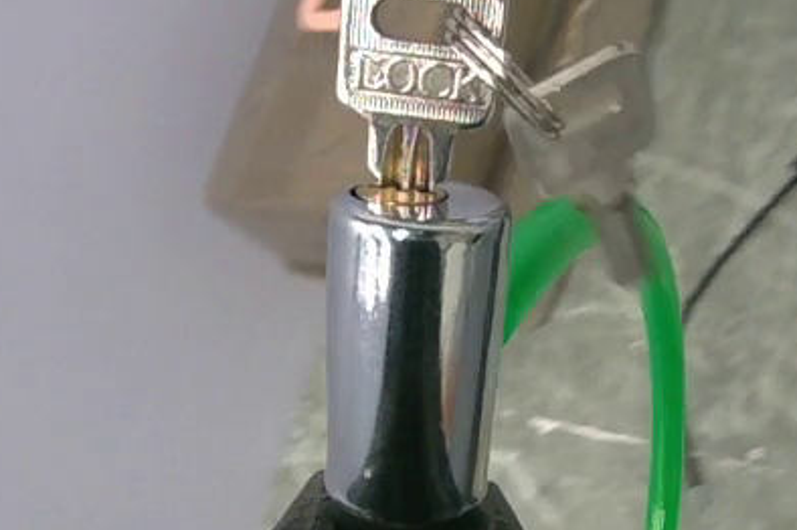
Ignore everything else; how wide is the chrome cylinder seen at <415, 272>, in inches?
Approximately 0.8 inches.
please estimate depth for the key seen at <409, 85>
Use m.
Approximately 0.102 metres.
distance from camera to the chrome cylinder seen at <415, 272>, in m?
Approximately 0.103 metres.
